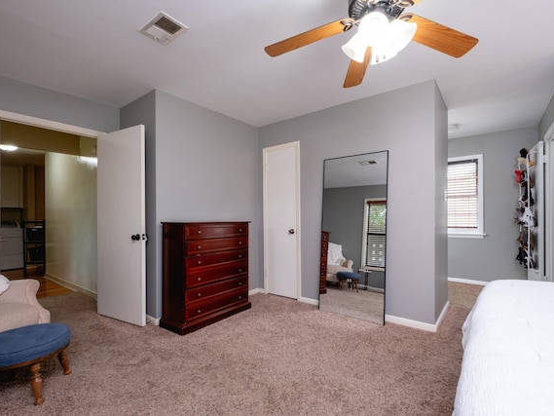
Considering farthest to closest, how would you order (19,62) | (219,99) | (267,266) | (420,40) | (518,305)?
(267,266) → (219,99) → (19,62) → (420,40) → (518,305)

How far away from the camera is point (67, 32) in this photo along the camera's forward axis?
2.07 meters

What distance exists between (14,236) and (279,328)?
6.33 metres

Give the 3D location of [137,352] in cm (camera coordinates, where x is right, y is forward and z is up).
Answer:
(-115, 237, -120)

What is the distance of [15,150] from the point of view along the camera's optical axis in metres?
5.21

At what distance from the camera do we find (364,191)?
10.5 feet

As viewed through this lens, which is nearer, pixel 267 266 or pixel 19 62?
pixel 19 62

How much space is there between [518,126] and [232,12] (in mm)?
4465

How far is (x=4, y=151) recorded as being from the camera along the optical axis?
5.44 m

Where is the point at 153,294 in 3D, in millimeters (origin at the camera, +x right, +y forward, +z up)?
(-1301, 3007, -914)

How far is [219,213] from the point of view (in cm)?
364

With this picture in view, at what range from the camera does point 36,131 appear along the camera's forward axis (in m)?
4.19

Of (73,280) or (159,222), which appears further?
(73,280)

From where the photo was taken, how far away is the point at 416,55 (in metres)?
2.30

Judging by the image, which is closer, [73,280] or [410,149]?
[410,149]

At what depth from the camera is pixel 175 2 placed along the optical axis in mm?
1775

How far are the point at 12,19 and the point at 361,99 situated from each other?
3033 millimetres

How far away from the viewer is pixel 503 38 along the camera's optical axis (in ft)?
6.76

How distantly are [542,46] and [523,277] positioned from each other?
3499mm

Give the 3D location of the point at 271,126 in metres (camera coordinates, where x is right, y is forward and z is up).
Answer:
(-0.08, 4.09, 1.19)

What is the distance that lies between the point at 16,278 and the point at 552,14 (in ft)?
25.6

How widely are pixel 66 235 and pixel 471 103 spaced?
6107 mm

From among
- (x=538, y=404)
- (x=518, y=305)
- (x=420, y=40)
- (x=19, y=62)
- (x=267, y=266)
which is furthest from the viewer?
(x=267, y=266)
